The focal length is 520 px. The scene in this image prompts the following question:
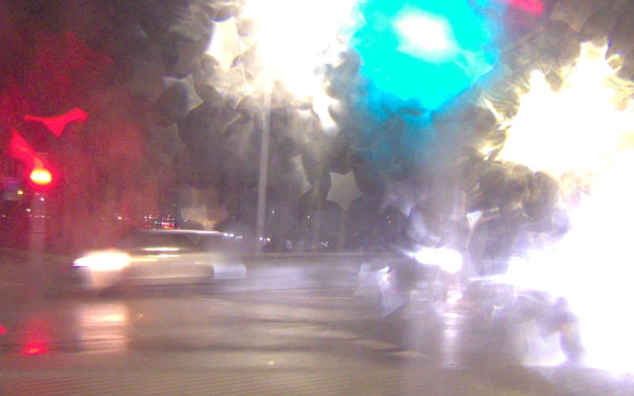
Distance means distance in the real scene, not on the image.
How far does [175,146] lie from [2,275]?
88.1 ft

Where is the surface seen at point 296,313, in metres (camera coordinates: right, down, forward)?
(-0.34, 1.84, 8.59)

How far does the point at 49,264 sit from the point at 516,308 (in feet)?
43.6

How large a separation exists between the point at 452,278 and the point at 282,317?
220 inches

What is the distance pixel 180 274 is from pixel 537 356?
311 inches

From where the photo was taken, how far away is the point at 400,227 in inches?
1209

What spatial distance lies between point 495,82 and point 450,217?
2.33 ft

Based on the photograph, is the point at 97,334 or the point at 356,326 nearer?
the point at 97,334

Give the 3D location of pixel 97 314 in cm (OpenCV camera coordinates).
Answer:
(-336, 171, 773)

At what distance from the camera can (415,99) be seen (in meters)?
3.25

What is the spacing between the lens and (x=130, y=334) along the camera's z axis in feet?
20.6

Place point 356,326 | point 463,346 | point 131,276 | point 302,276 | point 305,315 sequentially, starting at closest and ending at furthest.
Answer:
point 463,346 < point 356,326 < point 305,315 < point 131,276 < point 302,276

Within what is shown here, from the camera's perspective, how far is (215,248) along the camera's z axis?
1250 cm

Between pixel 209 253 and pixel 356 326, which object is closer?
pixel 356 326

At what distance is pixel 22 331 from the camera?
6.19 m

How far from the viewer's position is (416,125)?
10.3ft

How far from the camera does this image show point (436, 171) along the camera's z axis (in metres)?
3.00

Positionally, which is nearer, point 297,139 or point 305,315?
point 305,315

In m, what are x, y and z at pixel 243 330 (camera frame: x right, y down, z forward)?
(-1.01, 1.76, 7.06)

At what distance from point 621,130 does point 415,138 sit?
1988 cm

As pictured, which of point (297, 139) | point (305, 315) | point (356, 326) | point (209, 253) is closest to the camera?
point (356, 326)

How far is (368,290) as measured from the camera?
508 inches

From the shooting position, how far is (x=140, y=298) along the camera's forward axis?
9836 millimetres
